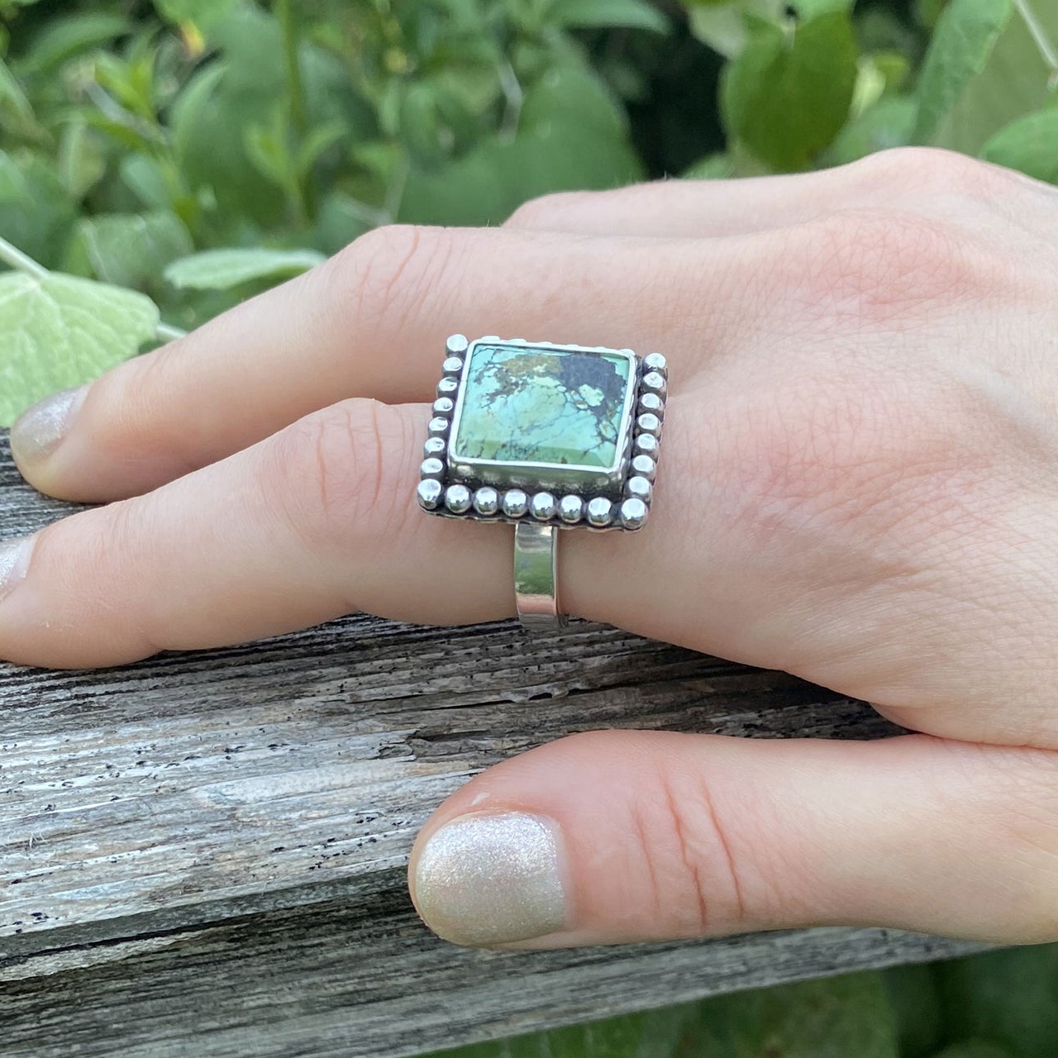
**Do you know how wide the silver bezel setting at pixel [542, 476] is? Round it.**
2cm

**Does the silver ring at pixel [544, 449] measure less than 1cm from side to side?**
no

